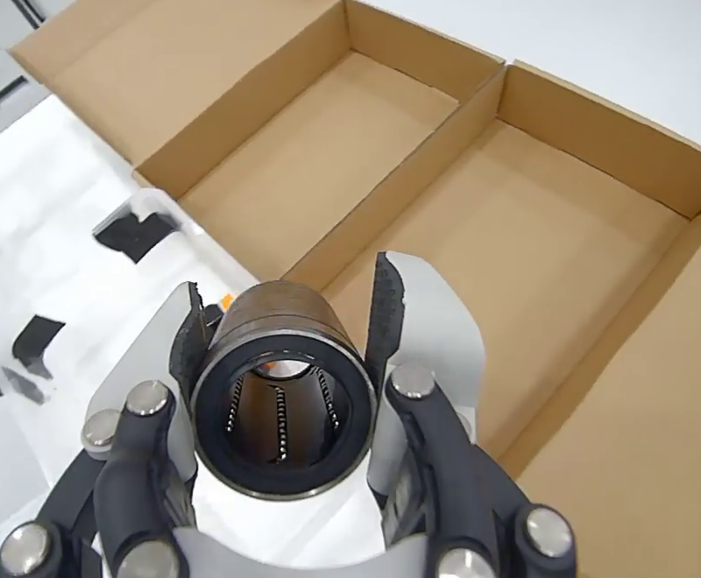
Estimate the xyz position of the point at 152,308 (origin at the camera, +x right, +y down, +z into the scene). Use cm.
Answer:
(-20.7, 2.0, 42.3)

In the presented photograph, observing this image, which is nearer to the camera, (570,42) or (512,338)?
(512,338)

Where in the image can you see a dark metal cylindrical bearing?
[284,390]

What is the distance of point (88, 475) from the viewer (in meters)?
0.073

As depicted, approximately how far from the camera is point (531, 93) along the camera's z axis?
0.410m

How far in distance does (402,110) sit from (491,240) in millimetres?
189

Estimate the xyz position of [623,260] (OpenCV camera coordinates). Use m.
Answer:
(0.236, -0.025, 0.379)

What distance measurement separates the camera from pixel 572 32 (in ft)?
4.969

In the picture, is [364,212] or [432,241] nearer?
[364,212]

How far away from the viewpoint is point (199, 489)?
34.6 centimetres

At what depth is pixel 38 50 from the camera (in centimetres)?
46.7

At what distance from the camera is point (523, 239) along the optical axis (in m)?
0.399

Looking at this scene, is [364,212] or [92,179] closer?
[364,212]

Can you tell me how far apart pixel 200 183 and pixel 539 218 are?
0.365m

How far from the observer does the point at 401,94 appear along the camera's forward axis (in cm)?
49.3

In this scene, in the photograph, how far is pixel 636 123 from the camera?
0.363m

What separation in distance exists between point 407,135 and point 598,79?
1.322 metres

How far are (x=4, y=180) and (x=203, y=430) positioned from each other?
65.5 centimetres
